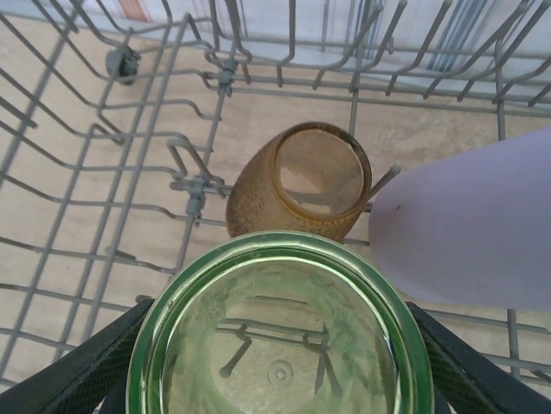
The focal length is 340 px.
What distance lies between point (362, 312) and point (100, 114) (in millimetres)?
283

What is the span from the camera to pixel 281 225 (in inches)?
5.94

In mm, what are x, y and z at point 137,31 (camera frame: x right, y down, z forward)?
(-127, -162, 314)

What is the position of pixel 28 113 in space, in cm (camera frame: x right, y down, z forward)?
(-17.3, -6.4, 23.7)

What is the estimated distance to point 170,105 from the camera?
0.33m

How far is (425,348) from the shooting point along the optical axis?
85 millimetres

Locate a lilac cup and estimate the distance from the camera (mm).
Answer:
[466, 233], 126 mm

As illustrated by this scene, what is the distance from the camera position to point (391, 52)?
31.0 cm

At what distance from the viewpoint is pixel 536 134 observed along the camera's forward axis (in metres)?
0.11

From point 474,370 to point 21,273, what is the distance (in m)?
0.33

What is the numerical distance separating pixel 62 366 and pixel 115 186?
0.690ft

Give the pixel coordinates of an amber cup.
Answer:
(300, 185)

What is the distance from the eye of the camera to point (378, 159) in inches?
11.48

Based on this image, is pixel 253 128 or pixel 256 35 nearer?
pixel 253 128

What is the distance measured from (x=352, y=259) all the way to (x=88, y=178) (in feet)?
0.95

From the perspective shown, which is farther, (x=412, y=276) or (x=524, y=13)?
(x=524, y=13)

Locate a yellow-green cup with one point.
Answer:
[280, 294]

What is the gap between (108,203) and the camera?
0.837 ft

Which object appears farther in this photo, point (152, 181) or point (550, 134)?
point (152, 181)

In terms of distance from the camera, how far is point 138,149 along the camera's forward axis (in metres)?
0.31
